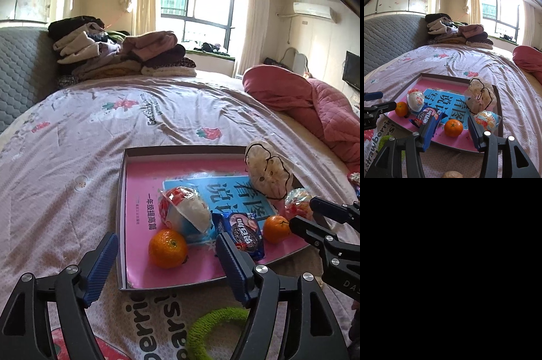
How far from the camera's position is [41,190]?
213 mm

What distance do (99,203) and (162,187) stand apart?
9.6cm

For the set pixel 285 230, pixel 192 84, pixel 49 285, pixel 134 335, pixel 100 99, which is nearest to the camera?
pixel 49 285

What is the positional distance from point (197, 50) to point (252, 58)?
0.922 meters

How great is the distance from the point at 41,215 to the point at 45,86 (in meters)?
1.005

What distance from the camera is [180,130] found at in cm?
39.6

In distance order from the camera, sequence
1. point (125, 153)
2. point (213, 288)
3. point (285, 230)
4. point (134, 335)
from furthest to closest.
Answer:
point (125, 153)
point (285, 230)
point (213, 288)
point (134, 335)

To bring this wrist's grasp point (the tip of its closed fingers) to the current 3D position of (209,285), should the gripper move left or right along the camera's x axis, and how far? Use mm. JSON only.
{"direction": "right", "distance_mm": 42}

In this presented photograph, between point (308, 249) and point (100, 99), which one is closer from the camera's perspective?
point (308, 249)

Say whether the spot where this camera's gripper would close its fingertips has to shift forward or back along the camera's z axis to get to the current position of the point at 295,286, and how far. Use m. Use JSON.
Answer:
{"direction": "back", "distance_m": 0.069}

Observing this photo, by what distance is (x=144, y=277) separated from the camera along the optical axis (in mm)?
152

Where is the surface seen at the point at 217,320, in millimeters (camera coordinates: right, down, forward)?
(37, 124, 112)

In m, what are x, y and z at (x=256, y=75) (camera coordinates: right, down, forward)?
(0.403, -0.543, 0.707)

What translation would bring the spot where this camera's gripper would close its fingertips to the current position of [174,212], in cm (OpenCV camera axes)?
(0.3, -0.8, 4.6)

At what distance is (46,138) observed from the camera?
323 mm

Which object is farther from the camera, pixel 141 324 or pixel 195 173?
pixel 195 173

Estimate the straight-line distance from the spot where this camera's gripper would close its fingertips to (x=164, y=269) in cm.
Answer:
6.4

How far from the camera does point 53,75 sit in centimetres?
73.0

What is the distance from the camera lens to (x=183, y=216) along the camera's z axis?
0.555ft

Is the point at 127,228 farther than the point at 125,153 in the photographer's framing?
No

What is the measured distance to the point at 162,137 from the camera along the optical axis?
36.8 cm

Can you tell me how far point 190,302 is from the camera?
142 mm

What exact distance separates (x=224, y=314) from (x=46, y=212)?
25.3 centimetres

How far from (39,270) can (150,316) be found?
0.467 feet

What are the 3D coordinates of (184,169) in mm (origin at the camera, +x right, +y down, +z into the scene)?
(8, -18, 294)

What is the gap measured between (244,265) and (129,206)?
0.590 ft

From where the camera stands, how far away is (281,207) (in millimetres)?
248
